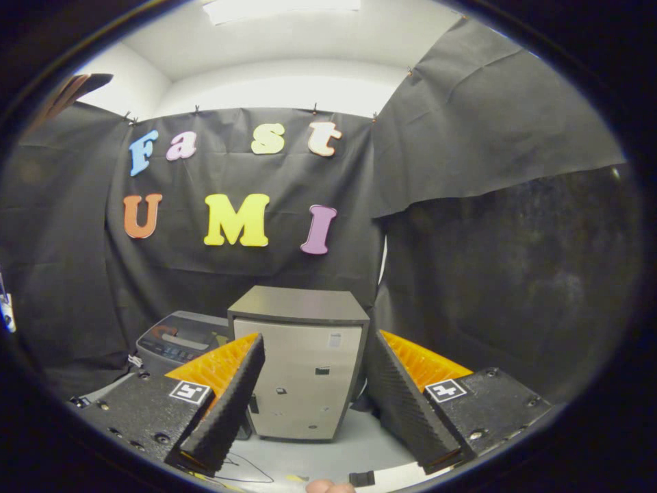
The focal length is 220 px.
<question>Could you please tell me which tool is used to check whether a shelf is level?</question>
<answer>A spirit level</answer>
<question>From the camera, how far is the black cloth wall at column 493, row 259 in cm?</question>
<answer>45.3 centimeters</answer>
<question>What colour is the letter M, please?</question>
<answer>Yellow</answer>
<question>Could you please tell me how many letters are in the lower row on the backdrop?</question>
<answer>Three</answer>
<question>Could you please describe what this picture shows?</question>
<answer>A fisheye view shows a two-jawed gripper in front of a boxy metal cabinet, with black sheets hung behind it and colourful letters on them.</answer>
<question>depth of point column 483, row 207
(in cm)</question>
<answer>47.5 centimeters</answer>
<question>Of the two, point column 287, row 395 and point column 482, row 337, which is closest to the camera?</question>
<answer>Point column 482, row 337</answer>
